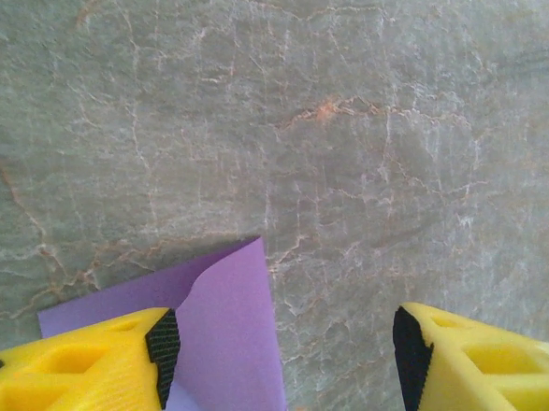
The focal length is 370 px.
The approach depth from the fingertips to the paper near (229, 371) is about 1.7 inches.
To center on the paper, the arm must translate left.
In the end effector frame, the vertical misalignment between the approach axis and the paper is 2.9 inches down.
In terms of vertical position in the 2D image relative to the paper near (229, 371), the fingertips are further up.
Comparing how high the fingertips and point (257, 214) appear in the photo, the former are lower.
